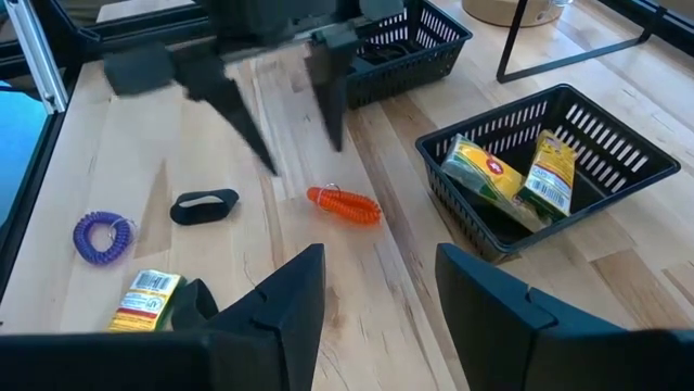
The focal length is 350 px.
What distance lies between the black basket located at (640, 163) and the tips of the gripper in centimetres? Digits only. 26.5
